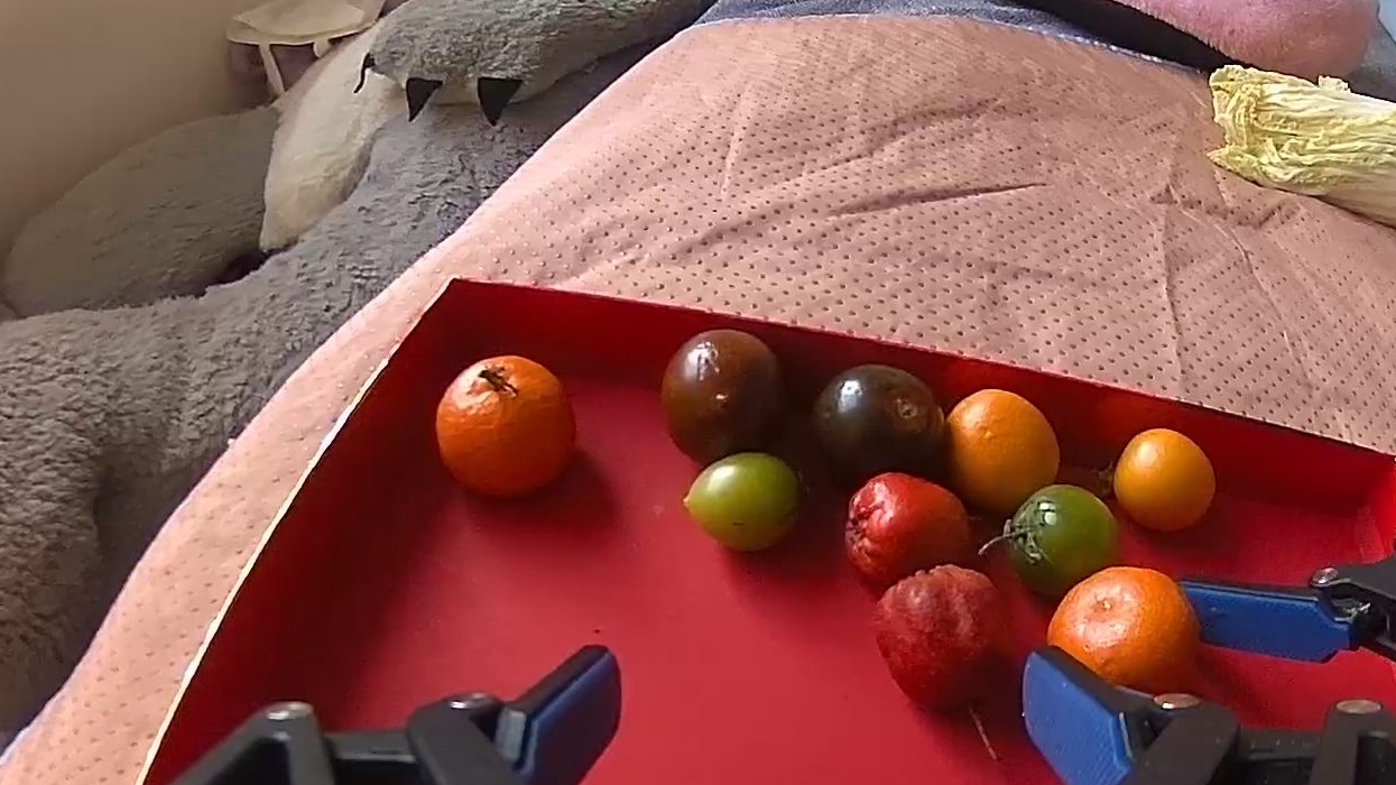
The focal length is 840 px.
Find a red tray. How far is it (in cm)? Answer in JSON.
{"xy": [768, 757], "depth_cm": 19.0}
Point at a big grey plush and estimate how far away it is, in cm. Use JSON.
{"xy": [158, 382], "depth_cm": 49.8}
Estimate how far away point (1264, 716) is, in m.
0.207
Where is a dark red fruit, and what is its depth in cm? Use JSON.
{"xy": [943, 620], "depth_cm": 18.8}
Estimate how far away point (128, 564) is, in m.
0.447
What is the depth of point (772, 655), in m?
0.208
